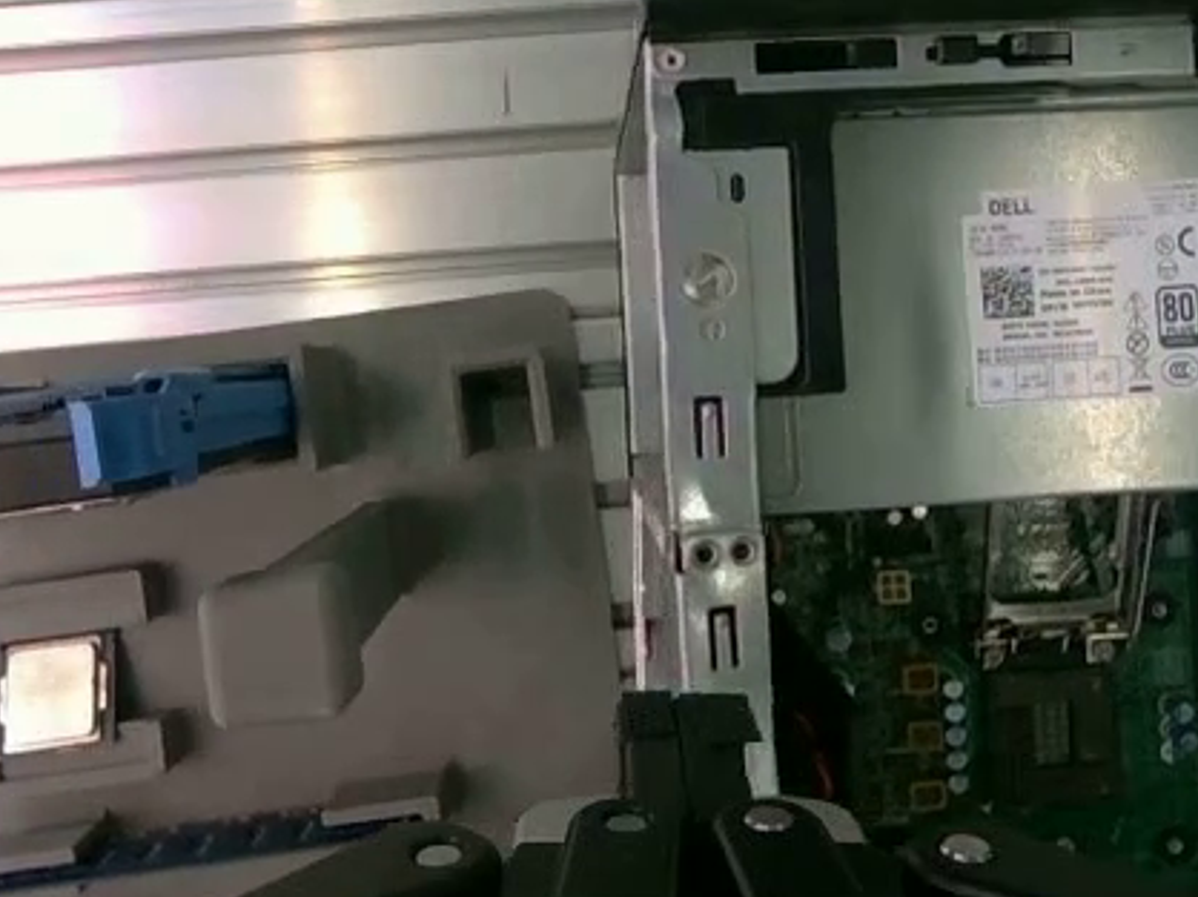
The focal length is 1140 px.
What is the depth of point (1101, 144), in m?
0.223
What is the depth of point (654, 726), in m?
0.147
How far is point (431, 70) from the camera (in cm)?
38.2
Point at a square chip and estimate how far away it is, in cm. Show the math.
Location: (1053, 740)
Opposite edges: (1053, 669), (1053, 803)
Size in the image = 803 - 669 = 134 px
Actual size ≈ 4.3 cm
Depth = focal length · actual size / size in the image = 1140 · 4.3 / 134 = 36.6 cm
